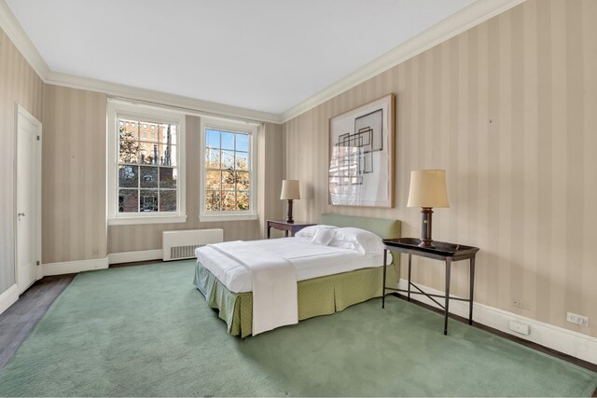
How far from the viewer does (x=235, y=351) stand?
2070 mm

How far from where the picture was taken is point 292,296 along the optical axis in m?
2.47

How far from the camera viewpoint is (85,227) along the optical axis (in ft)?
14.1

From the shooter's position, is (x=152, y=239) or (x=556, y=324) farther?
(x=152, y=239)

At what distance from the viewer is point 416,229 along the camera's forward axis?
318 centimetres

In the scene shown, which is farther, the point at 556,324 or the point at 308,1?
the point at 308,1

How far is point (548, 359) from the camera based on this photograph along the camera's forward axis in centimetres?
200

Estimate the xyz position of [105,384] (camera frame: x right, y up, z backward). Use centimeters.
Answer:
(-117, -113, -170)

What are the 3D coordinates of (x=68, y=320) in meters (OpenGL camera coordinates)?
(-2.13, -1.12, -2.58)

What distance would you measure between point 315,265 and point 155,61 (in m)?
3.30

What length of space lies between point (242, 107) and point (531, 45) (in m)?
4.45

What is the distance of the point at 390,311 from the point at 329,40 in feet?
9.87

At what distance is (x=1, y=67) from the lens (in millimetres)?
2727

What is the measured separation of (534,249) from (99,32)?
4.68 m

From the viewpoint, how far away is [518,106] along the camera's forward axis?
234 centimetres

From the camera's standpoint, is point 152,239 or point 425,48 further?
point 152,239

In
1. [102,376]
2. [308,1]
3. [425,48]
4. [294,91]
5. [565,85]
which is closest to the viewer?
[102,376]

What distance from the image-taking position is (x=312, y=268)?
271 centimetres

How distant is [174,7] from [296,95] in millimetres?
2506

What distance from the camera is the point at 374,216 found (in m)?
3.73

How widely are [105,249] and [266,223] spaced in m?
2.73

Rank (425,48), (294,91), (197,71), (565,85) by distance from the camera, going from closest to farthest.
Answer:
(565,85) < (425,48) < (197,71) < (294,91)

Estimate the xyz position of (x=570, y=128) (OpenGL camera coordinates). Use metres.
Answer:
(2.01, 0.52, -2.06)
